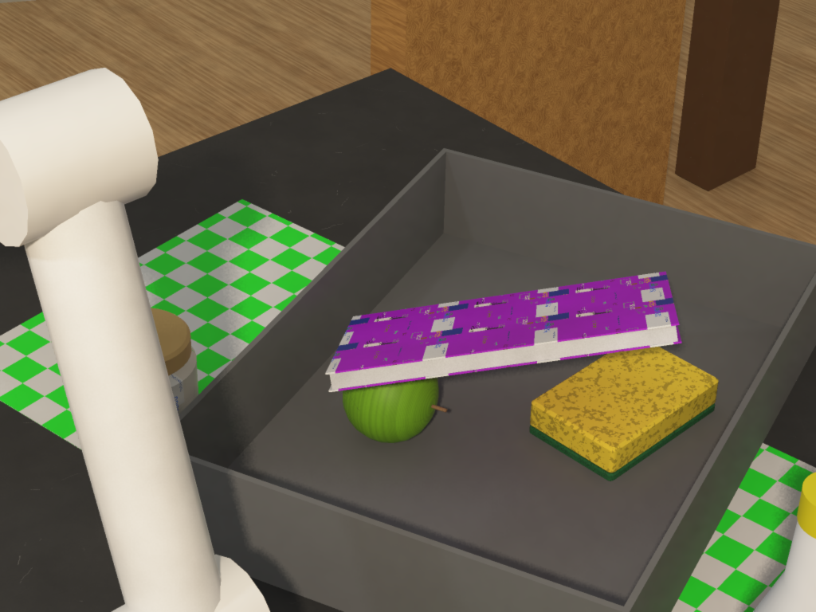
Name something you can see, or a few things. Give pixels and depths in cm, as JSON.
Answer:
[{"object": "sponge", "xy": [622, 409], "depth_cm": 116.3}]

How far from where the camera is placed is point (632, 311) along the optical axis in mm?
1081

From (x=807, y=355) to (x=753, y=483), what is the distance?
5.67 inches

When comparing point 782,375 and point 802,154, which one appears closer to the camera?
point 782,375

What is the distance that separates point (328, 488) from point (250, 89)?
2048 mm

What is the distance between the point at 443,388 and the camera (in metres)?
1.22

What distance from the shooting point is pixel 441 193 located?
4.455 feet

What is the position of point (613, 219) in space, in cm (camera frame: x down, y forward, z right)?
(-6.3, 130.7, 15.0)

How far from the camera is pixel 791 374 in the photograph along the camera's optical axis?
121.6 centimetres

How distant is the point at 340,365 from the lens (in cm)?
107.3

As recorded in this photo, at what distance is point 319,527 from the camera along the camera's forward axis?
102.1 centimetres

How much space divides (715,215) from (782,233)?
0.355 ft

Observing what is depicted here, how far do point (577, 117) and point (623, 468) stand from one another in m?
1.39

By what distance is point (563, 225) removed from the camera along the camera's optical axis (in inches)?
52.37

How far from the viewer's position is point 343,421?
1.19 metres

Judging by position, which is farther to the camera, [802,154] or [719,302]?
[802,154]

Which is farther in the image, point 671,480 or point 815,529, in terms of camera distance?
point 671,480

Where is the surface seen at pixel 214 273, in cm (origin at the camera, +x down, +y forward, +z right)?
(-2.4, 133.9, -14.4)
